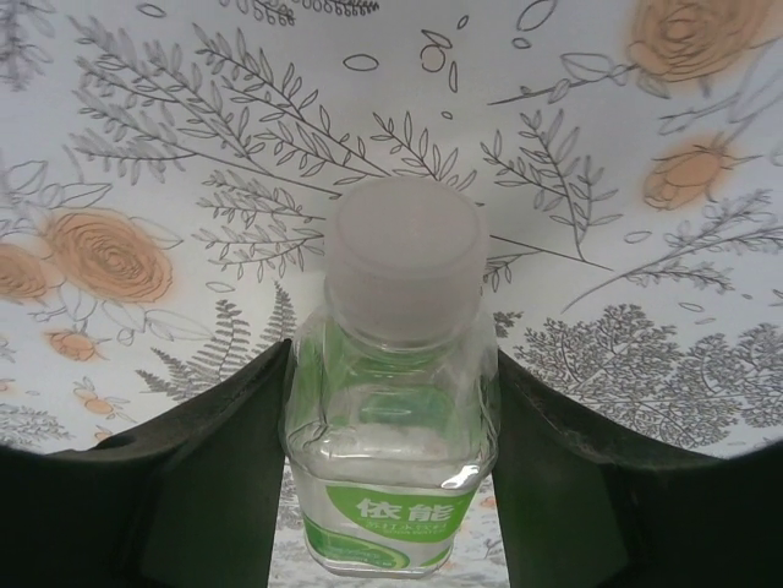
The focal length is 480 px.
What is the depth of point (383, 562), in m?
0.161
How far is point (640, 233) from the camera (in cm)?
14.0
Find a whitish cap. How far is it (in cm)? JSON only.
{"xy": [404, 257], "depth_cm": 11.5}
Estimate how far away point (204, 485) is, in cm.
7.4
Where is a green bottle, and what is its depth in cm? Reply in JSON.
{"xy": [392, 489], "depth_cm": 12.1}
